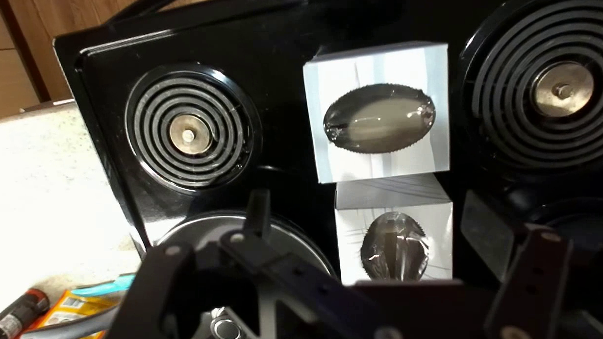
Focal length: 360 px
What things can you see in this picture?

A black stove with coil burners, two white boxes with oval windows, a metal pot or lid, part of a counter with some colourful items, and the dark gripper.

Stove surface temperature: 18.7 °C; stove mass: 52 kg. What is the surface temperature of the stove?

18.7 °C

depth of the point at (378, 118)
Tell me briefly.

Roughly 318 millimeters from the viewpoint.

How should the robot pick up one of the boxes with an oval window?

Grip its sides gently, avoiding the window.

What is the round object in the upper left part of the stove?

It is a coil burner with a metal disc at its centre.

